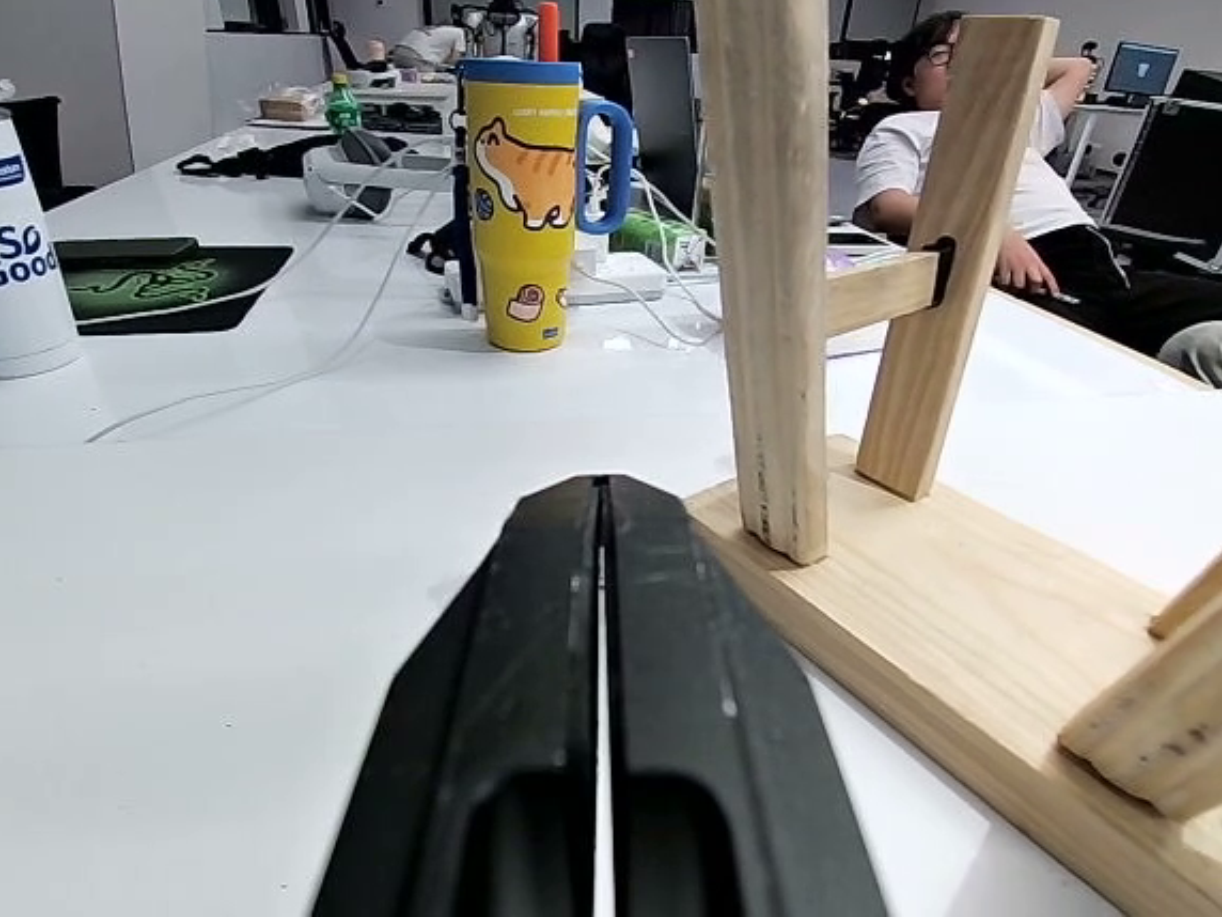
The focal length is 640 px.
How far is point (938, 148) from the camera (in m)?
0.278
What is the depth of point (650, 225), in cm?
71.8
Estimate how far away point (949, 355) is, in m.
0.289
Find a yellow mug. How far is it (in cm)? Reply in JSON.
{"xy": [528, 120], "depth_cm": 44.2}
